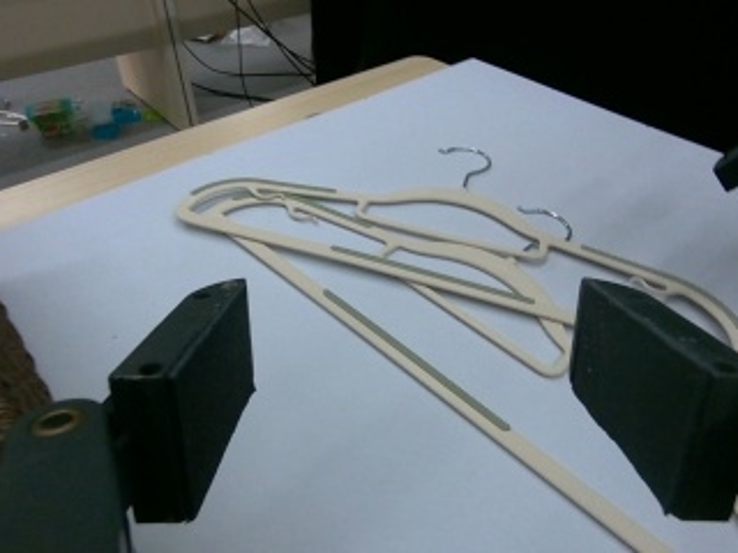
(1) How far would I have to move to get from the surface at (672, 279) to the surface at (529, 337) in a straight line in centimetres?
Solution: Around 12.8 cm.
(2) Which sits further from the lens, the surface at (335, 328) or the surface at (360, 134)?
Solution: It would be the surface at (360, 134).
(3) quick q: the surface at (658, 148) under 80 cm from the cam?
Solution: Yes
(4) How far away does the surface at (439, 293) sit from the point where this was shot in centimetres?
Solution: It's roughly 35.2 cm from the lens.
